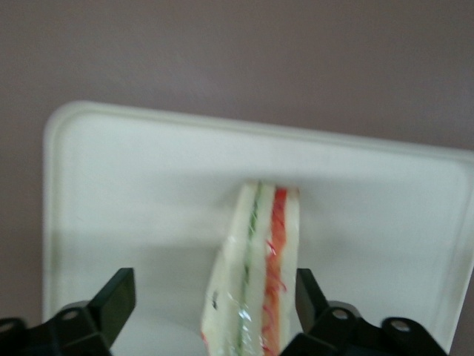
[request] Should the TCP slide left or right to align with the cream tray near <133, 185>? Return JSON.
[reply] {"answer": "left"}
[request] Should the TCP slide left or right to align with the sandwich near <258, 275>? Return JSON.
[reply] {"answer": "right"}
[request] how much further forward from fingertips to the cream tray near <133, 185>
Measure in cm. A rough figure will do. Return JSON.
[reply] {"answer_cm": 9}
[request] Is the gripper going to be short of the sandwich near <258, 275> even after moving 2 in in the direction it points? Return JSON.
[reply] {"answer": false}
